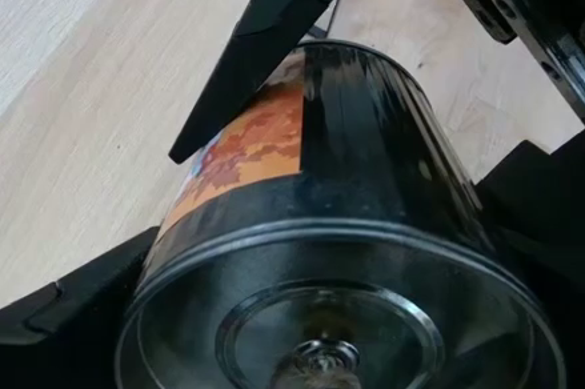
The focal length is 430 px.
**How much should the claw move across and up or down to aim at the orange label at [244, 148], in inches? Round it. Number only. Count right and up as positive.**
(-1, 1)

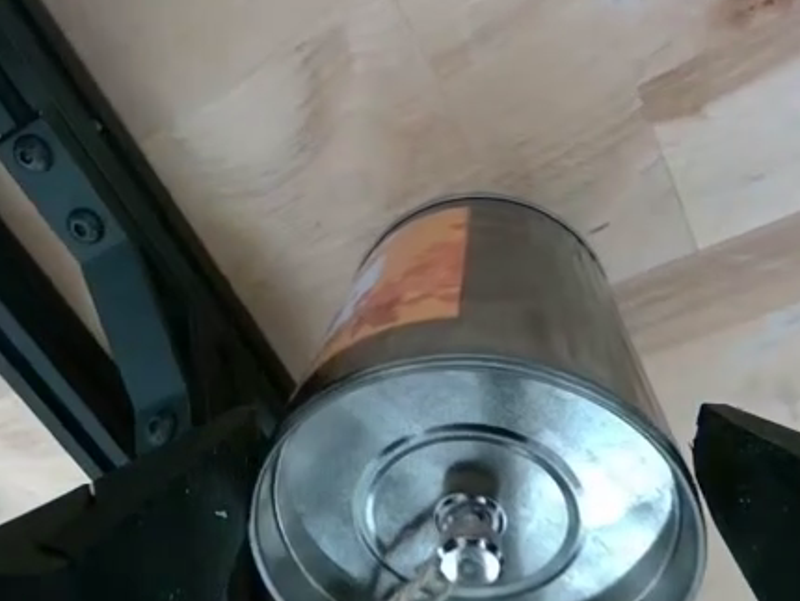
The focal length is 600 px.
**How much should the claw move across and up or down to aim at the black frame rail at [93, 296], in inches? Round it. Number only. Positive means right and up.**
(-4, 0)

